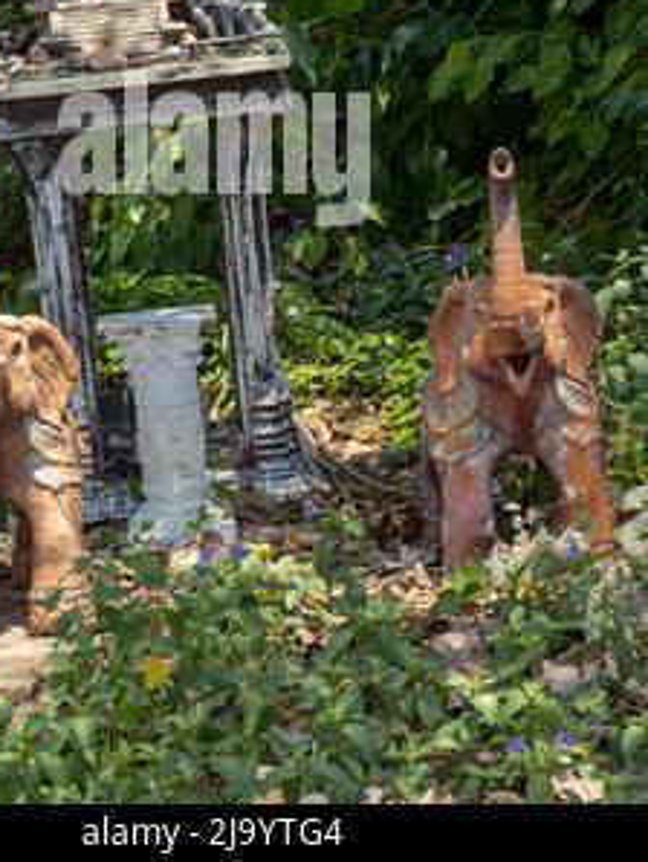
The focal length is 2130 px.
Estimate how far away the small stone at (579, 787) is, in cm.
334.8
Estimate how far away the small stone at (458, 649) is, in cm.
383.8
